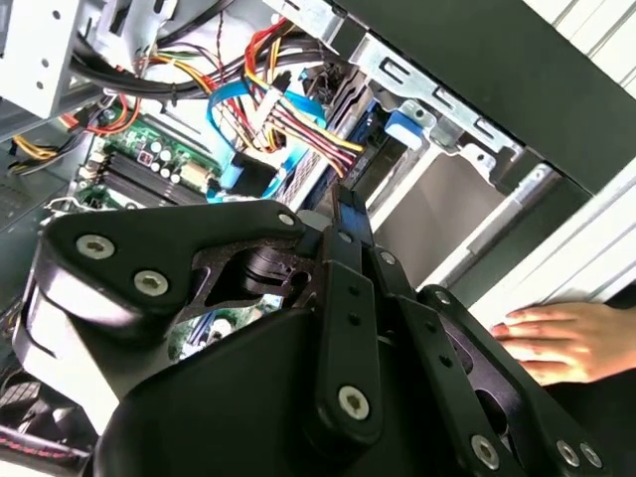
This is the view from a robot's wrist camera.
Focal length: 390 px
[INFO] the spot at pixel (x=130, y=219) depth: 82 mm
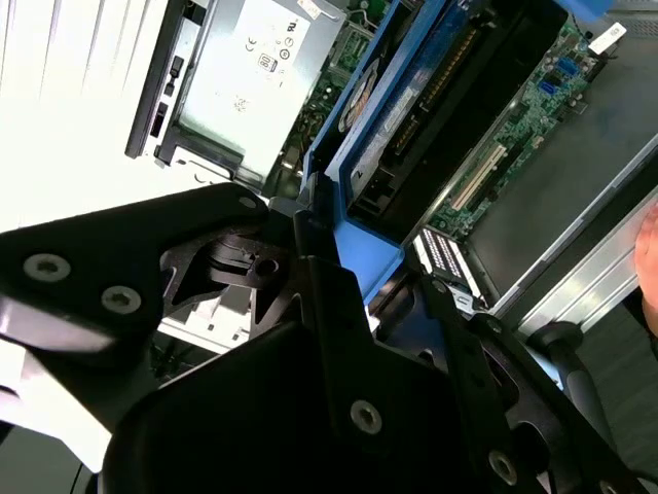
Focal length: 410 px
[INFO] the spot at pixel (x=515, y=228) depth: 414 mm
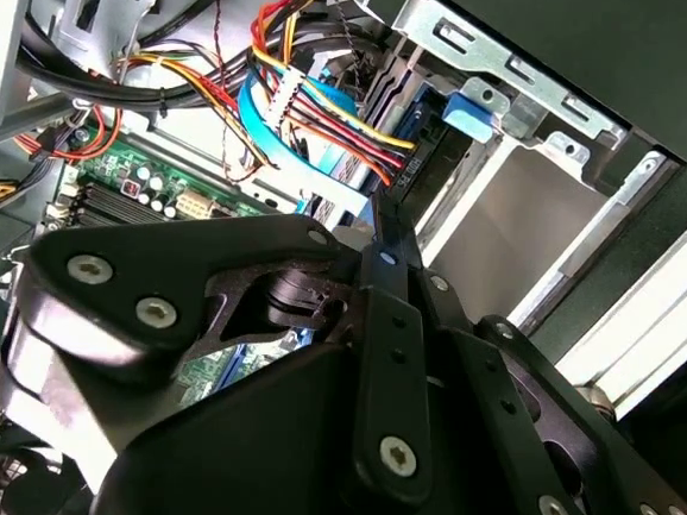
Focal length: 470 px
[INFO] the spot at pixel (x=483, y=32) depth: 133 mm
